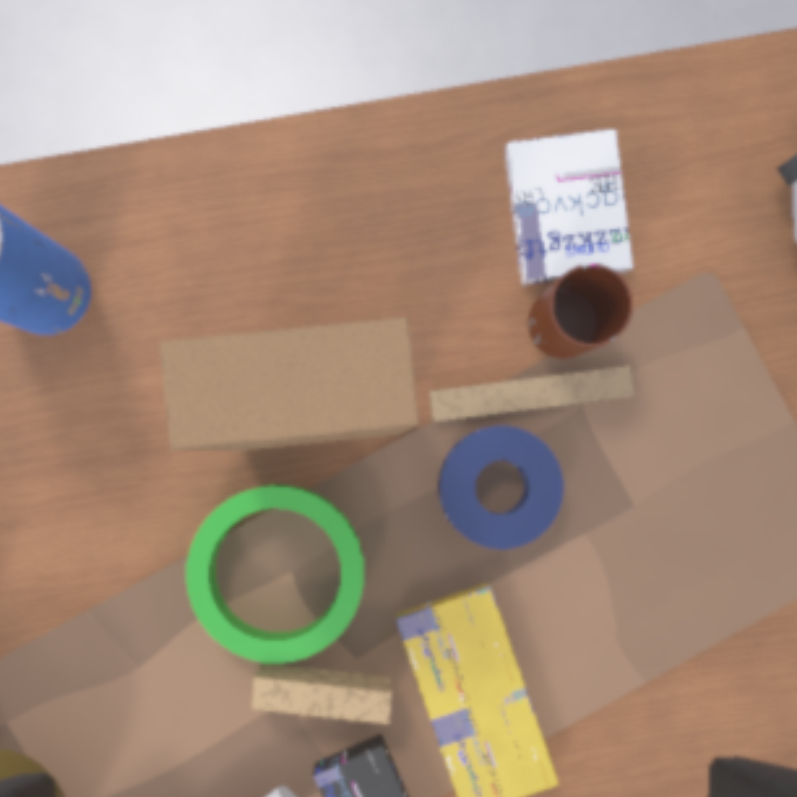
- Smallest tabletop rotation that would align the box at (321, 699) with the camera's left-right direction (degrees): 7
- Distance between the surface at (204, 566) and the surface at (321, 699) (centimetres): 10
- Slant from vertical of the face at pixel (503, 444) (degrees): 90
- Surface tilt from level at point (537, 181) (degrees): 0
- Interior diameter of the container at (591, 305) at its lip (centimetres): 4
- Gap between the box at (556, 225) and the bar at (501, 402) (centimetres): 6
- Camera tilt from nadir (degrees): 4
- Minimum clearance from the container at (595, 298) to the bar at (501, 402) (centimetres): 1
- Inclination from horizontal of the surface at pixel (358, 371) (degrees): 0
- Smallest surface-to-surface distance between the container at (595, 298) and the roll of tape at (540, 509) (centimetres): 5
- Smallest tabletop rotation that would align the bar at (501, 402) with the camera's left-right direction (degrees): 7
